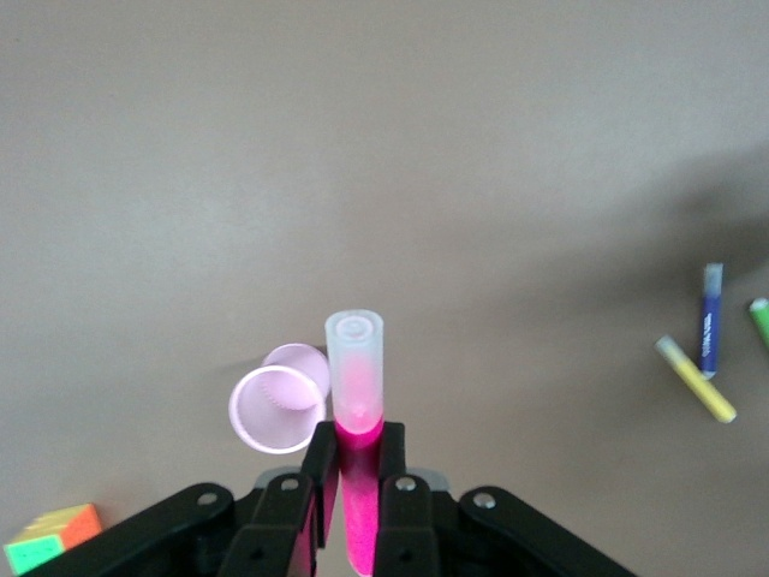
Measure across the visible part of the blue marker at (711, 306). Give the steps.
Physical size ≈ 13.3 cm
Edges: (707, 378), (714, 264)
Size in pixels = √((714 − 707)² + (378 − 264)²) = 114 px
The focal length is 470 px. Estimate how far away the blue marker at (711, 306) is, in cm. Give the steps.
Distance = focal length × physical size / size in pixels = 470 × 13.3 / 114 = 54.8 cm
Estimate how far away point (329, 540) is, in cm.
57.8
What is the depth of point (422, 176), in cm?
51.3
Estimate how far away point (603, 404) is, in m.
0.554
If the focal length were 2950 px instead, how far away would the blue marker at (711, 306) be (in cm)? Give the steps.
Distance = focal length × physical size / size in pixels = 2950 × 13.3 / 114 = 344.2 cm
